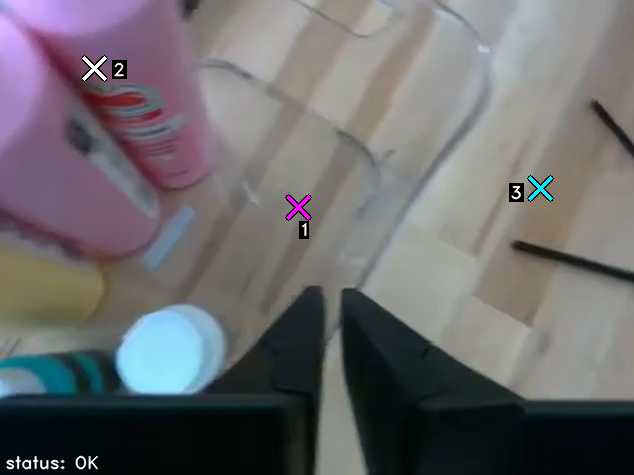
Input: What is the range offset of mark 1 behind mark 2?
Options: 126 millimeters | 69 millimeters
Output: 126 millimeters
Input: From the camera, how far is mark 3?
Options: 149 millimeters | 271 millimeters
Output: 271 millimeters
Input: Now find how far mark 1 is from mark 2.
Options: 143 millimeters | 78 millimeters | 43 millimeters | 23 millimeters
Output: 143 millimeters
